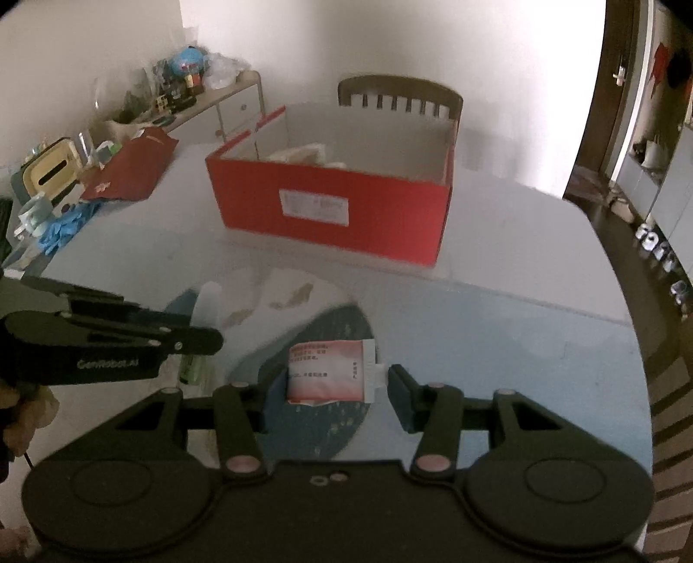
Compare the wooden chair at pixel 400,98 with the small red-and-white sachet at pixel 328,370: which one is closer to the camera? The small red-and-white sachet
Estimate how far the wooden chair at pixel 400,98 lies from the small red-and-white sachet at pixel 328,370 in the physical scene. 117.7 cm
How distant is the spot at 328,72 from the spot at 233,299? 107.9 cm
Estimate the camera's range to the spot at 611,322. 28.6 cm
